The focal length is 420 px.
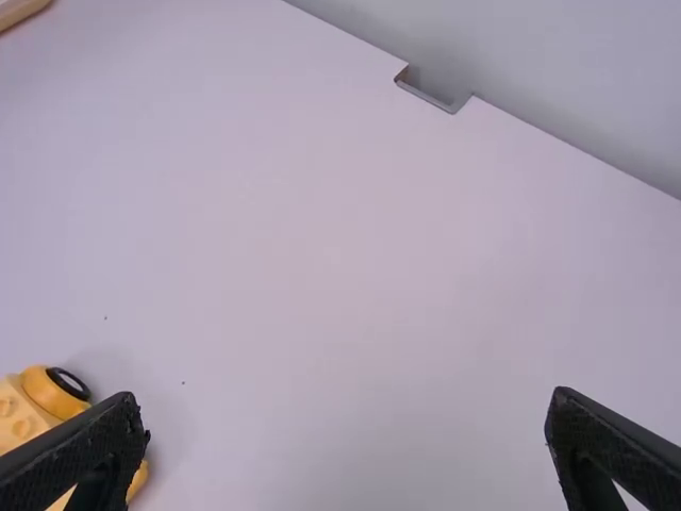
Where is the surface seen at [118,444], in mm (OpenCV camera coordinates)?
(-46, 38, 86)

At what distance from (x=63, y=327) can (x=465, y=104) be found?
0.343 m

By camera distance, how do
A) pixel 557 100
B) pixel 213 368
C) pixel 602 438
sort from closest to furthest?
pixel 602 438, pixel 213 368, pixel 557 100

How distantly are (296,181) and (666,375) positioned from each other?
0.271 m

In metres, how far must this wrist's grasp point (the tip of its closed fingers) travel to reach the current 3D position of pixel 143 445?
0.048

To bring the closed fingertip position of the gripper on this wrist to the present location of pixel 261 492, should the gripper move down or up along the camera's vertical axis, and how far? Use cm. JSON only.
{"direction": "down", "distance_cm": 8.9}

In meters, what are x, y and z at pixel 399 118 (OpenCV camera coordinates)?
(0.048, -0.117, 0.344)

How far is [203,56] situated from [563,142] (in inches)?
12.62

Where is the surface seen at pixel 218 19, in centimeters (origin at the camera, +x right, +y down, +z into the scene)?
(-12.0, -23.5, 40.3)

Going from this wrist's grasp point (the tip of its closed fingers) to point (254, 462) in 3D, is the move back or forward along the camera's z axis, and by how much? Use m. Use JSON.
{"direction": "forward", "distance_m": 0.133}

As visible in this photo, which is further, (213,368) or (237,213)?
(237,213)

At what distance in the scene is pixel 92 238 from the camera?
29.2cm

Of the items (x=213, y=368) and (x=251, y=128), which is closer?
(x=213, y=368)

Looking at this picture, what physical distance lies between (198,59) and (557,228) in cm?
33.6

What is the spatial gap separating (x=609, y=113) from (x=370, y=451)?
11.96 inches

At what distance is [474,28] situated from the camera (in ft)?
1.114

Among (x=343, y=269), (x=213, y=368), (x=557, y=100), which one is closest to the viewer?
(x=213, y=368)

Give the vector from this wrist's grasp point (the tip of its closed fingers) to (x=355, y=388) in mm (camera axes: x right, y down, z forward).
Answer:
(8, 40, 151)

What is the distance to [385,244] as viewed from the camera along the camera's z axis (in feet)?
0.951

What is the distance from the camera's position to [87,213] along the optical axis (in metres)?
0.302

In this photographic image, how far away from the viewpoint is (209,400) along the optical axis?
0.797ft

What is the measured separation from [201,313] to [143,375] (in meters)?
0.049

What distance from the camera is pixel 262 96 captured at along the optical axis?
355mm

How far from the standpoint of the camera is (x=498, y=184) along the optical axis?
12.34 inches

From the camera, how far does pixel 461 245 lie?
29.0cm

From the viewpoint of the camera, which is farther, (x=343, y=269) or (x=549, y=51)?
(x=549, y=51)

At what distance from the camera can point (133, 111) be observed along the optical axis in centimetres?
34.8
